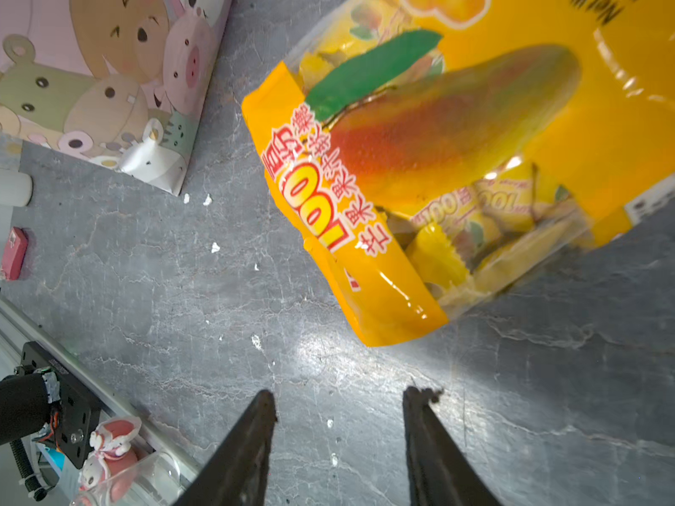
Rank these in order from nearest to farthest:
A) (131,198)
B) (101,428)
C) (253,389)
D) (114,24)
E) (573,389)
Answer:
(573,389)
(114,24)
(253,389)
(101,428)
(131,198)

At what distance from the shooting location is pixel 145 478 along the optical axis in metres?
0.261

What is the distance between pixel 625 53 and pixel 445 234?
6.6cm

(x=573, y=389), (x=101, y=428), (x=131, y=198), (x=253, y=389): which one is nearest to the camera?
(x=573, y=389)

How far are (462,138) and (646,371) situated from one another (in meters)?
0.121

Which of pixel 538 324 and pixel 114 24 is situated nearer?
pixel 538 324

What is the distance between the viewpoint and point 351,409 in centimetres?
18.3

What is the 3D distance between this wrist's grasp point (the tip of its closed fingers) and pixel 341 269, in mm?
49

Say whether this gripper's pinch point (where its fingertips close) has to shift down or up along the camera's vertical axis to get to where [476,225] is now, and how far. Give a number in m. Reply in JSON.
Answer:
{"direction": "up", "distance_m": 0.056}

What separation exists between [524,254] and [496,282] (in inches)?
0.49

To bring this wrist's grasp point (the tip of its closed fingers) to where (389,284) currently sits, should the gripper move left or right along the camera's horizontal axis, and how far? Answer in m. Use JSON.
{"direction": "right", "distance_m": 0.021}

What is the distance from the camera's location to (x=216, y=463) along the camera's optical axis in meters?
0.065

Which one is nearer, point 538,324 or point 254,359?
point 538,324

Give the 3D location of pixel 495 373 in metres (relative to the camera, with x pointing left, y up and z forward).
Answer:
(-0.080, -0.057, 0.147)

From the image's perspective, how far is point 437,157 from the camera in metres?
0.105

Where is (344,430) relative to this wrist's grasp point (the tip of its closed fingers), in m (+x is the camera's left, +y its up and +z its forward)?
(-0.006, -0.057, 0.088)

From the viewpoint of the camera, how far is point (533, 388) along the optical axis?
13.9 centimetres

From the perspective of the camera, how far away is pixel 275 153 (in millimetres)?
135

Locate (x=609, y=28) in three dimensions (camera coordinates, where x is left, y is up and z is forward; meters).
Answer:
(-0.076, 0.058, 0.078)

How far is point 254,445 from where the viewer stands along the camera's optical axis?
7.4 centimetres

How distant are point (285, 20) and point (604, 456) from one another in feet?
1.023

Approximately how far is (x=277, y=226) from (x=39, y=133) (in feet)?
0.499

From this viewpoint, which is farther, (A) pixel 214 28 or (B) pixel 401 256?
(A) pixel 214 28

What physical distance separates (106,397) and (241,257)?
0.775 feet

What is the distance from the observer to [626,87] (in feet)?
0.255

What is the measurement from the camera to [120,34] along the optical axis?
166 mm

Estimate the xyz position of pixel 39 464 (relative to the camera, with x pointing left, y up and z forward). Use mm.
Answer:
(373, -247, 366)
